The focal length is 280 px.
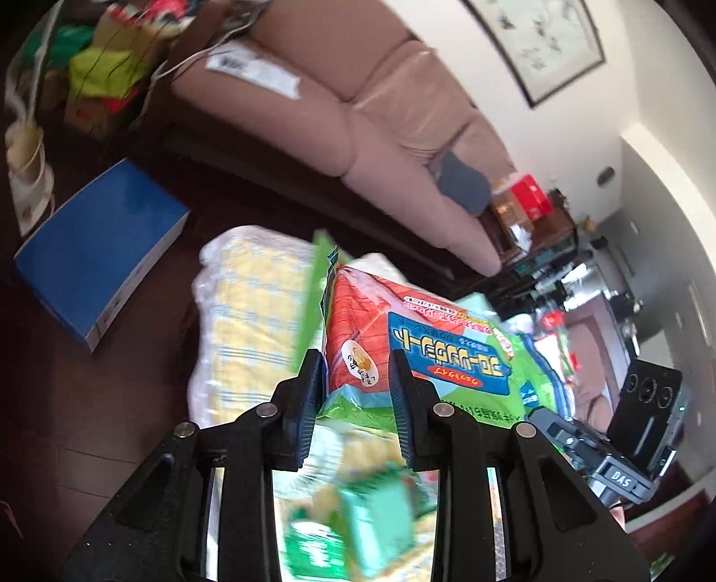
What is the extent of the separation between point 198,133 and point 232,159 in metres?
0.149

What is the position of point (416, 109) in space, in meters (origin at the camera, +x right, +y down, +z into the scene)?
(0.287, -0.852, 1.096)

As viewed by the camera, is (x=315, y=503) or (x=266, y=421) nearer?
(x=266, y=421)

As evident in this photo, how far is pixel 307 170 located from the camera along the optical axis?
80.7 cm

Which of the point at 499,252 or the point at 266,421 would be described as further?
the point at 499,252

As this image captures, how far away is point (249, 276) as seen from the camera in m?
0.299

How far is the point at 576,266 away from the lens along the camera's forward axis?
2.664 m

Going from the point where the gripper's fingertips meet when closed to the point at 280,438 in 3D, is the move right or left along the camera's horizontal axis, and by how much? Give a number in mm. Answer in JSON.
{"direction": "left", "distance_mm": 22}

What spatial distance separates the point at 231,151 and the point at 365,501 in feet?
2.895

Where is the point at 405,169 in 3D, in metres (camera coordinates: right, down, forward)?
(0.198, -0.483, 1.030)

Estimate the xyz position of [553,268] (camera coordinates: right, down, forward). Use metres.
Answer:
(2.425, -0.248, 2.769)

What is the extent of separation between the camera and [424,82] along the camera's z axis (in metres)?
1.006

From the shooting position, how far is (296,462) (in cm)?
6.5

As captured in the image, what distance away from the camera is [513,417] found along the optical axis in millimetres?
139

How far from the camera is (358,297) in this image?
15.6cm

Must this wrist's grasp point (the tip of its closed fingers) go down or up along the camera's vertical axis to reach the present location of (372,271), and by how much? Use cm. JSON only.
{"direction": "up", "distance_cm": 6.3}

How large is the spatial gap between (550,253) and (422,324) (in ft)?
10.245

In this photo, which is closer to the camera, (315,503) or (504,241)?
(315,503)

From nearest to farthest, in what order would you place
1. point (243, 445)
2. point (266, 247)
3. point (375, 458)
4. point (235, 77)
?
1. point (243, 445)
2. point (375, 458)
3. point (266, 247)
4. point (235, 77)

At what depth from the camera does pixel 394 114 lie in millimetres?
1085

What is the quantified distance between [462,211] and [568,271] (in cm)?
229.4

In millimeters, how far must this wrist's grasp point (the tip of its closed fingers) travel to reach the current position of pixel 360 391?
20

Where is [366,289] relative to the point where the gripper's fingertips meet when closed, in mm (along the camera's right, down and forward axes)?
(6, -34, 33)

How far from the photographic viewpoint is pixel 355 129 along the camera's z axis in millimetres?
903

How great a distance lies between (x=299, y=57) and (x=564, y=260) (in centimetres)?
334.1

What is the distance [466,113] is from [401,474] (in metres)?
1.587

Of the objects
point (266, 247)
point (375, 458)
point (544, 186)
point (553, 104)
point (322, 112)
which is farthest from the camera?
point (544, 186)
